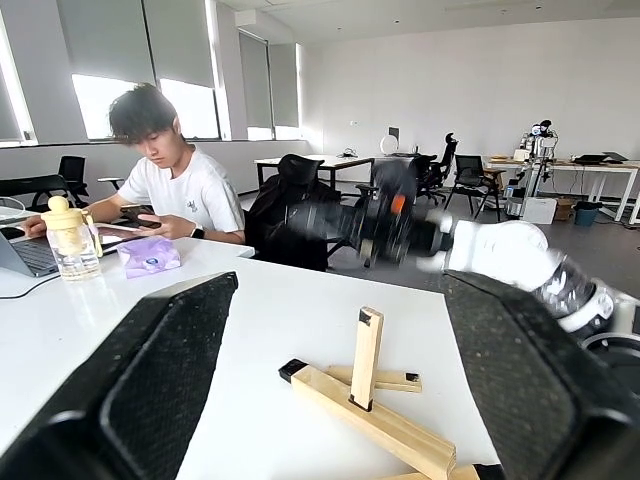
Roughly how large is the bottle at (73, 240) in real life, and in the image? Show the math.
Actual size ≈ 18.4 cm
Endpoints: (59, 196), (86, 278)
Size in pixels = √((86 - 59)² + (278 - 196)²) = 86 px
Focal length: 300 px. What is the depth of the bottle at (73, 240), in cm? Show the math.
Depth = focal length × actual size / size in pixels = 300 × 18.4 / 86 = 64.2 cm
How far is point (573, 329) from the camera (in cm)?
28.6
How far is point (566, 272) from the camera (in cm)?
28.9
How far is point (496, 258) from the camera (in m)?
0.29
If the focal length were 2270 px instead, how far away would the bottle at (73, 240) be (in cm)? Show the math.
Depth = focal length × actual size / size in pixels = 2270 × 18.4 / 86 = 485.7 cm
